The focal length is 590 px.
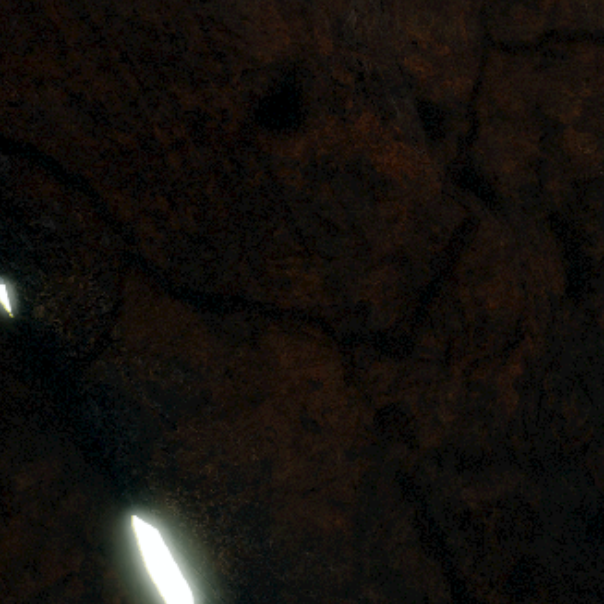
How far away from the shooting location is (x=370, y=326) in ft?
7.72

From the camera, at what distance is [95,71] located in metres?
1.88

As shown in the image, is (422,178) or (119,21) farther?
(422,178)

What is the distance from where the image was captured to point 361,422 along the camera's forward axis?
2.31 metres

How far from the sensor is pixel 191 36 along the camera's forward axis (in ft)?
6.58

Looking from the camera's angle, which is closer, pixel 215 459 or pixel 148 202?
pixel 148 202

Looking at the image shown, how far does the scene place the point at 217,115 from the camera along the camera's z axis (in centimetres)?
209

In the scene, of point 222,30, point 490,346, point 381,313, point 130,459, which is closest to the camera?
point 222,30

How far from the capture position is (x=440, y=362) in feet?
8.05

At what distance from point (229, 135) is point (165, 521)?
4.68 feet

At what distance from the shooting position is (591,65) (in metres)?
3.41

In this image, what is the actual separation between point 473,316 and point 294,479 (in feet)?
3.32

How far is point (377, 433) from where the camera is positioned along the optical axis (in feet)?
7.63

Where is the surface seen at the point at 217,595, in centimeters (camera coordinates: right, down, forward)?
(-30, 105, 234)

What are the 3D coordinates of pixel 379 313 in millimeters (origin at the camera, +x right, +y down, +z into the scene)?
(315, 33, 2389)

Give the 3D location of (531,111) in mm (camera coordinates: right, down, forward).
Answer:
(1370, -1141, 3347)

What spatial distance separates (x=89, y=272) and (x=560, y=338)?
7.76ft

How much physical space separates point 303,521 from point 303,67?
5.71 ft

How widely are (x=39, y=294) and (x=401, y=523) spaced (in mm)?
1558

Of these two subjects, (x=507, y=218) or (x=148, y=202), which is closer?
(x=148, y=202)

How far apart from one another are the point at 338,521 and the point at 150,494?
0.68 m

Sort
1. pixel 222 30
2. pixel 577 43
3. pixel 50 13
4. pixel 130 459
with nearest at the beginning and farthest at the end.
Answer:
pixel 50 13, pixel 222 30, pixel 130 459, pixel 577 43

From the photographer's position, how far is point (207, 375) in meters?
2.15
